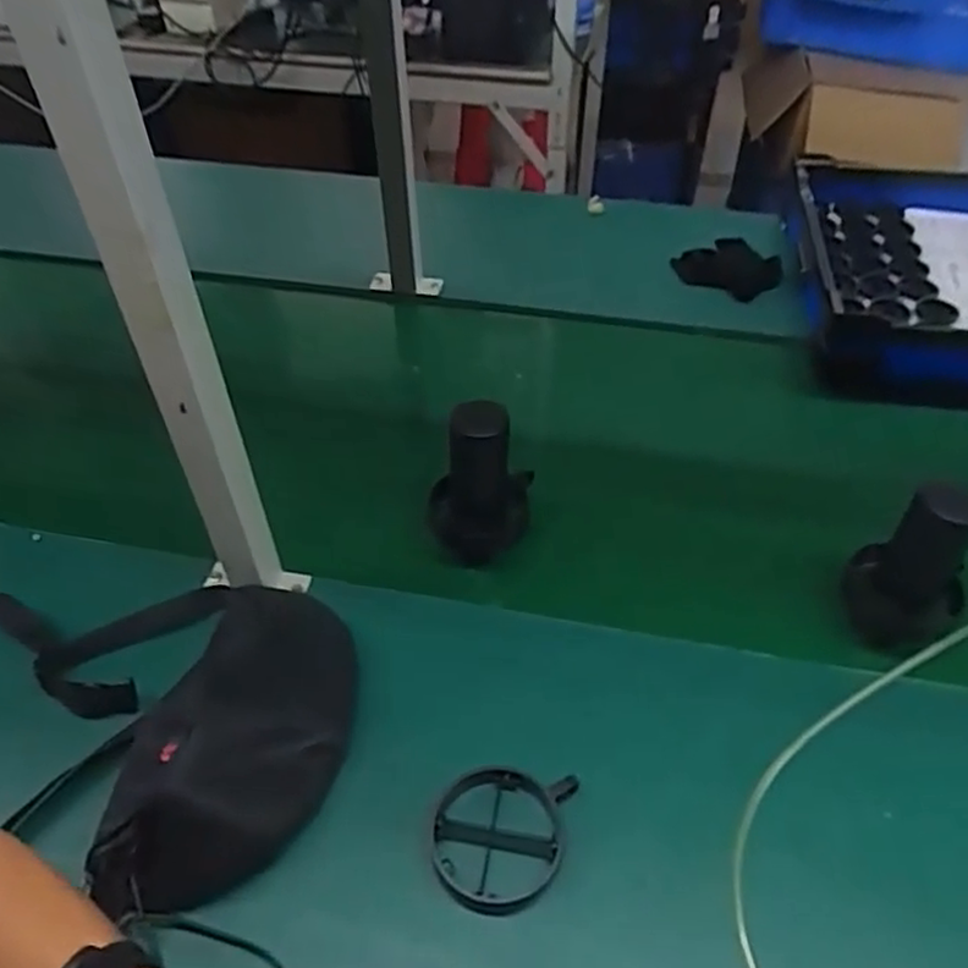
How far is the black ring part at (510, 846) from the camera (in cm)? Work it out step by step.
Edges: (502, 767), (502, 916)
Real size ≈ 11.3 cm
Size in the image = 916 - 767 = 149 px
Focal length ≈ 810 px
Distance from the camera = focal length * real size / size in the image = 810 * 11.3 / 149 = 61.4 cm
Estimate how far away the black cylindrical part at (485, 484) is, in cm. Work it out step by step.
Edges: (504, 406), (464, 565)
Real size ≈ 15.9 cm
Size in the image = sqrt((504 - 464)^2 + (565 - 406)^2) = 164 px
Distance from the camera = focal length * real size / size in the image = 810 * 15.9 / 164 = 78.5 cm
